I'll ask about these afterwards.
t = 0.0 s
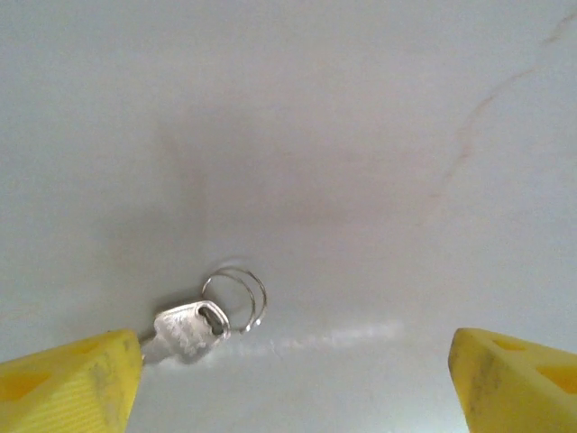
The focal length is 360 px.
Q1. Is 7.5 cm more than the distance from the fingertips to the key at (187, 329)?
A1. yep

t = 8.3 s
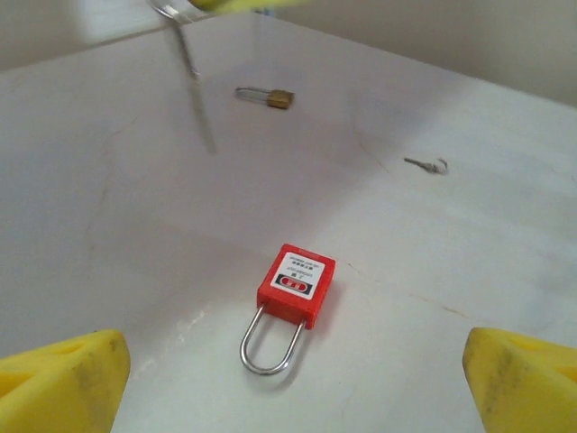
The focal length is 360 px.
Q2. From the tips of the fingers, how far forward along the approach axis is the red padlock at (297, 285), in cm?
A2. 11.1 cm

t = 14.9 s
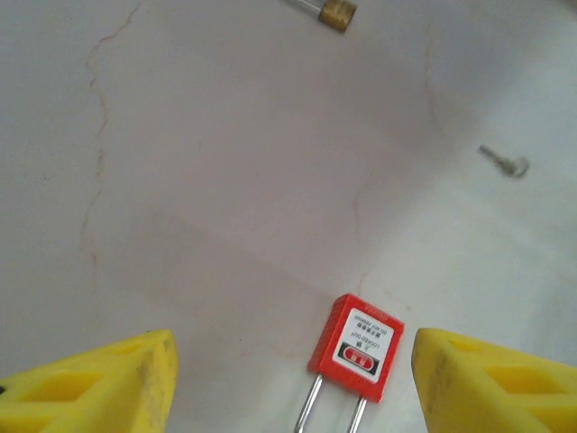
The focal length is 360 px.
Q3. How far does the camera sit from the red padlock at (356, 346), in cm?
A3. 18.8 cm

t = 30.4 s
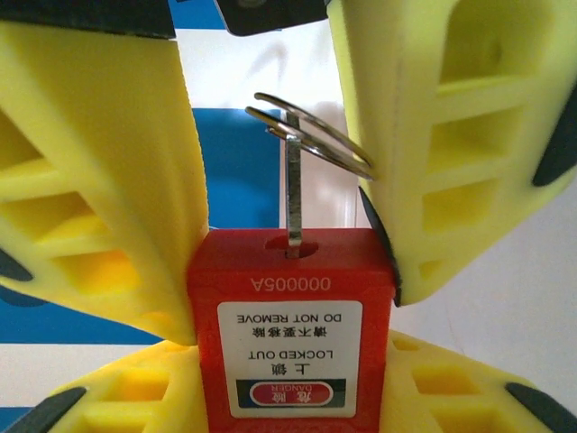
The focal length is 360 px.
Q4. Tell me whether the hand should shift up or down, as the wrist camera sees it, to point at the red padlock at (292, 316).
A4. up

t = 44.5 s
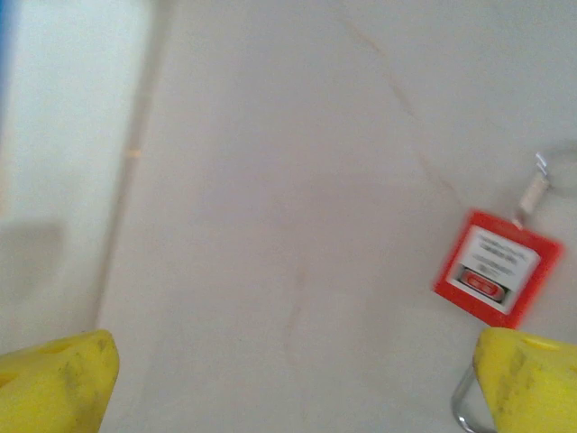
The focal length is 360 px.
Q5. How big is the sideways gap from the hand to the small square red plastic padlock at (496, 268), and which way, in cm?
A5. 9.1 cm to the right

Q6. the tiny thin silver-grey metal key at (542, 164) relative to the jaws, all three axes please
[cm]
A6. 11.7 cm to the right; 2.2 cm up; 9.0 cm forward

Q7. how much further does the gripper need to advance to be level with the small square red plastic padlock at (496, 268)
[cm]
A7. 6.3 cm

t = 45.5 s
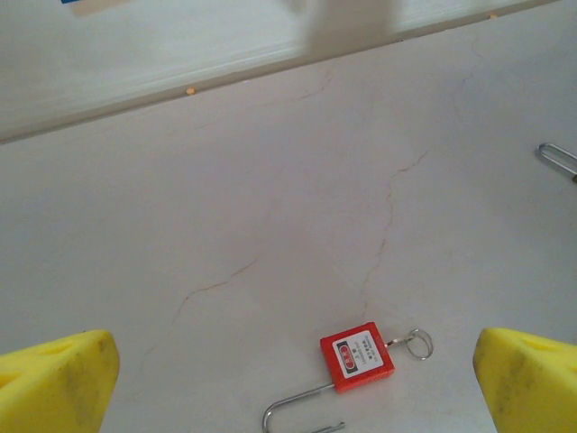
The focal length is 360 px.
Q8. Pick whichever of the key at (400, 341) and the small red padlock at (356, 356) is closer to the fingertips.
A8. the small red padlock

